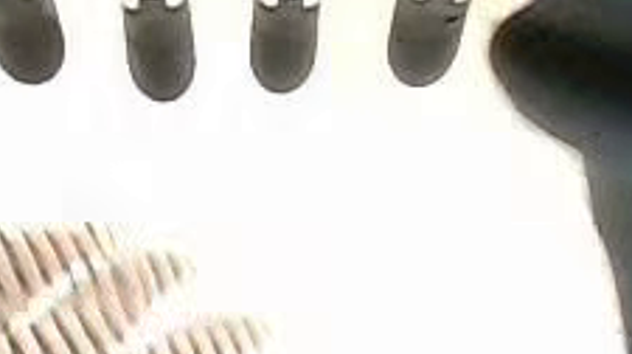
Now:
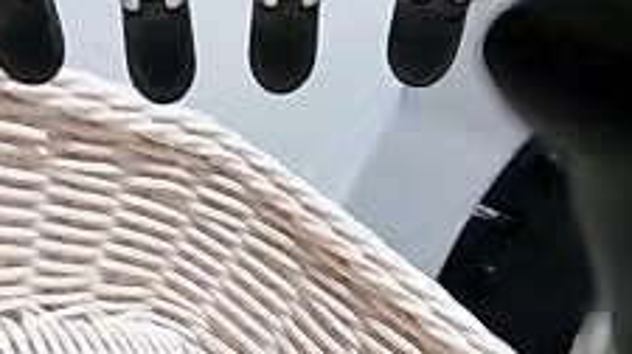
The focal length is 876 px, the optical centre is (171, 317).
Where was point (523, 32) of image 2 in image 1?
on the gripper
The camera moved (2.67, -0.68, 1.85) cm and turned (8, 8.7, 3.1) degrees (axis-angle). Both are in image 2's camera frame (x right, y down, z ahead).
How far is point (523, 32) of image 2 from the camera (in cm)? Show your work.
In image 1: it moves with the camera, so can't triangulate
Estimated depth ≈ 6.0 cm
